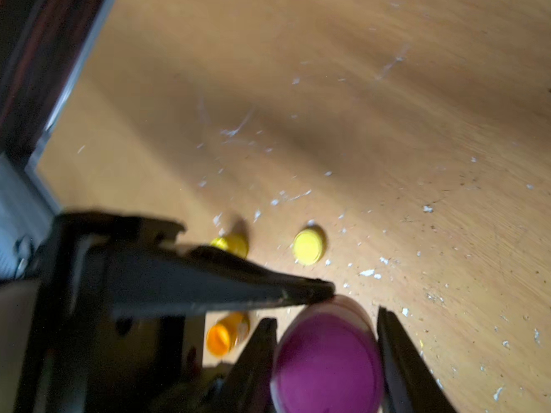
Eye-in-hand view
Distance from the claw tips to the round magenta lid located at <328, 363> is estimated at 17 mm.
